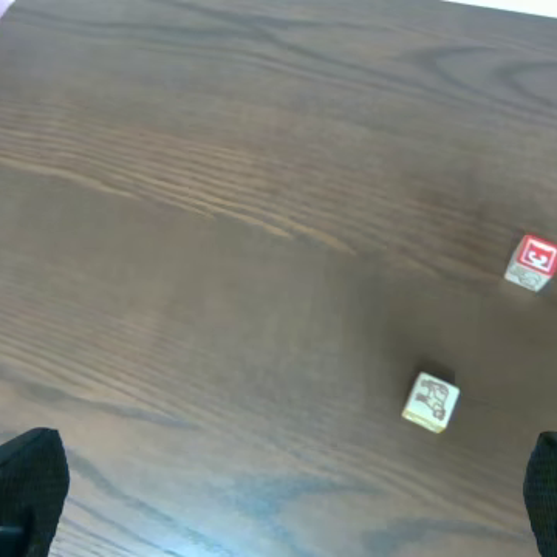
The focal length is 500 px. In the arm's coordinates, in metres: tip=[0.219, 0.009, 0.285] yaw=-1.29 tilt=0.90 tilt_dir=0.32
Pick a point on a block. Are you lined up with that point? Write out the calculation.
Block: at (433, 395)
Going straight down, the gripper lands at: (309, 501)
Offset right in the picture ≈ 0.090 m
Offset up in the picture ≈ 0.070 m
Picture right, in the arm's axes = (cos(yaw), sin(yaw)) = (cos(-1.29), sin(-1.29)) = (0.277, -0.961)
Picture up, in the arm's axes = (-sin(yaw), cos(yaw)) = (0.961, 0.277)
Move = offset right * picture right + offset up * picture up = 0.090 * (0.277, -0.961) + 0.070 * (0.961, 0.277) = (0.092, -0.067) m
New position = tip + move = (0.219, 0.009) + (0.092, -0.067) = (0.311, -0.058) m
Length of the move = sqrt(0.092^2 + (-0.067)^2) = 0.114 m
Lined up (within 0.02 m)? 0.114 >= 0.02, so no
